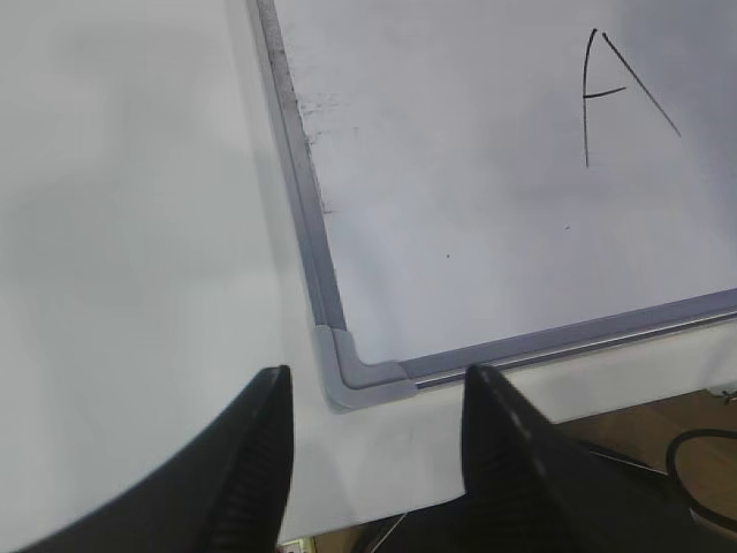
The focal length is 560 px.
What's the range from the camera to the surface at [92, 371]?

approx. 303 mm

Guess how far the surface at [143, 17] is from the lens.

approx. 375 mm

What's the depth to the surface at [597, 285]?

approx. 334 mm

